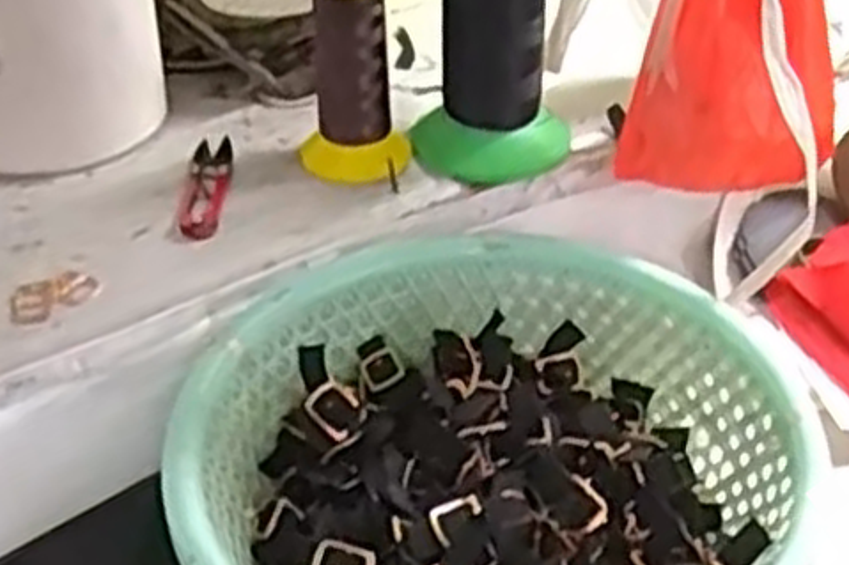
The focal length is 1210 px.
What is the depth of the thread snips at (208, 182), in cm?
63.6
